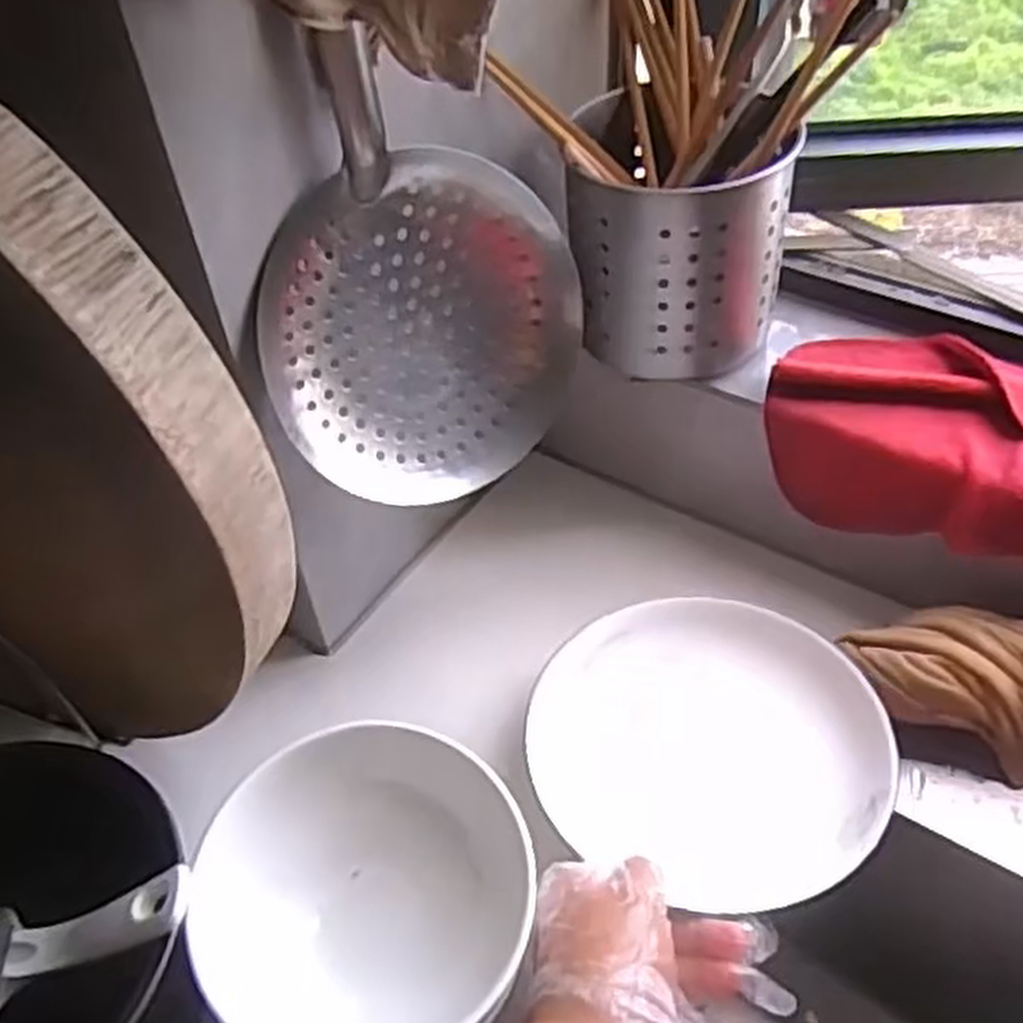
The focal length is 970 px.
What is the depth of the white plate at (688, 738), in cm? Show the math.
Edge pixels: (525, 760), (900, 760)
Physical span ~ 19.5 cm
Span in pixels = 900 - 525 = 375 px
Depth = focal length * physical span / span in pixels = 970 * 19.5 / 375 = 50.4 cm
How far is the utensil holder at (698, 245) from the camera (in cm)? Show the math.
Edge pixels: (804, 128), (593, 356)
Physical span ~ 18.1 cm
Span in pixels = sqrt((804 - 593)**2 + (356 - 128)**2) = 311 px
Depth = focal length * physical span / span in pixels = 970 * 18.1 / 311 = 56.5 cm
